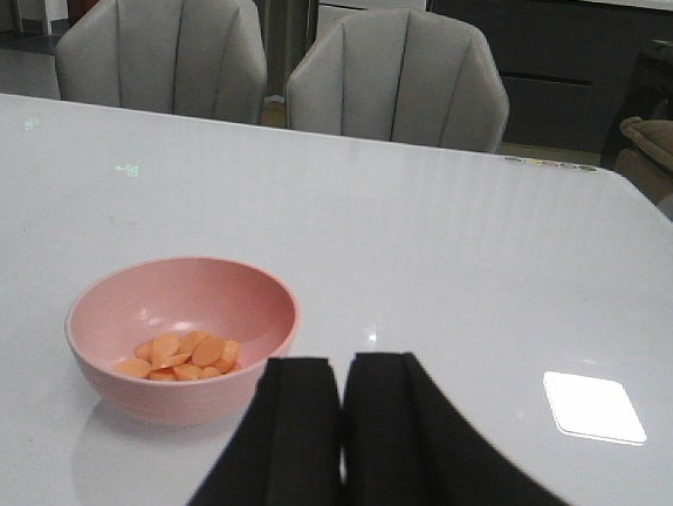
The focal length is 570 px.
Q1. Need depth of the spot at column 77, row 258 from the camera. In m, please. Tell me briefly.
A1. The spot at column 77, row 258 sits 0.500m from the camera.

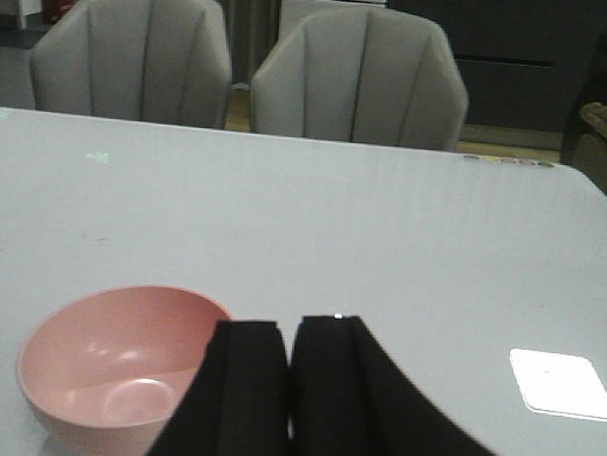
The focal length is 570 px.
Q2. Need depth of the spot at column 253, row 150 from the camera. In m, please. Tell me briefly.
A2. The spot at column 253, row 150 sits 0.866m from the camera.

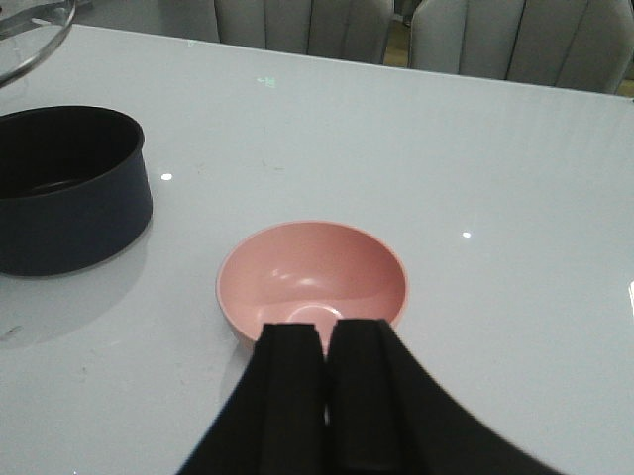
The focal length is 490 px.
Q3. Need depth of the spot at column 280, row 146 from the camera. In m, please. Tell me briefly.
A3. The spot at column 280, row 146 sits 0.618m from the camera.

